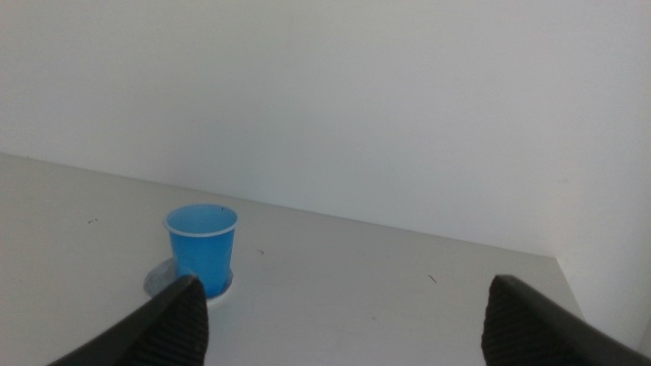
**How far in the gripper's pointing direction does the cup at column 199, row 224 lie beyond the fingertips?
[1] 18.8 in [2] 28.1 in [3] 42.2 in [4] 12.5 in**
4

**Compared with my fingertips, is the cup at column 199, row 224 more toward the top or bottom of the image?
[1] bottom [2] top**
2

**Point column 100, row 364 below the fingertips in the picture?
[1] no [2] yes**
2

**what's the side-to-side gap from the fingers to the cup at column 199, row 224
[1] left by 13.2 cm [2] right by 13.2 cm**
1

